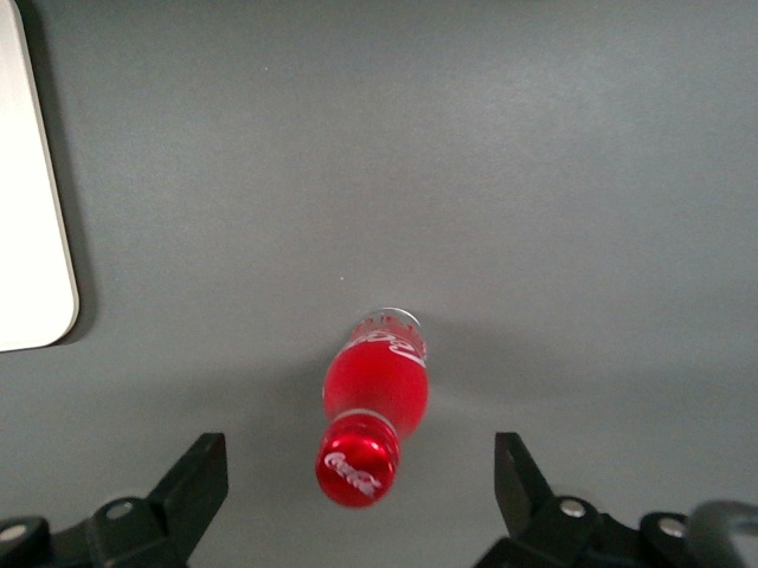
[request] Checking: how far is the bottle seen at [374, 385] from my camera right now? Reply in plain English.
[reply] Seen from the camera, the bottle seen at [374, 385] lies at a depth of 19.4 centimetres.
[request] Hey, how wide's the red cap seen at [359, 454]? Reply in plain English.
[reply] To fit around the red cap seen at [359, 454], the fingers should spread 2.5 centimetres.
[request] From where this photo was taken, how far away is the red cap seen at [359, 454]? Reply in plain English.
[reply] In camera coordinates, the red cap seen at [359, 454] has a depth of 14.5 centimetres.
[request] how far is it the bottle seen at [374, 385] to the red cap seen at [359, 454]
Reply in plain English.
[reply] In the real scene, the bottle seen at [374, 385] and the red cap seen at [359, 454] are separated by 5.1 centimetres, point to point.
